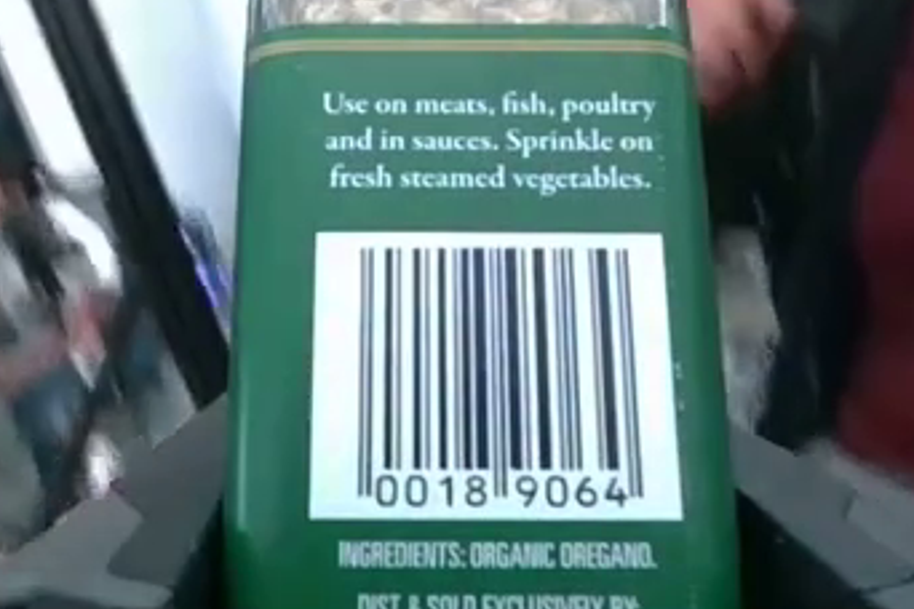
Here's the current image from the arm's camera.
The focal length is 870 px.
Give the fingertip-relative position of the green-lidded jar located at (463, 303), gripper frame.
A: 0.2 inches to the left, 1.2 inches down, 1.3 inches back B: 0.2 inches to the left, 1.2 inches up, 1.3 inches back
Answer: B
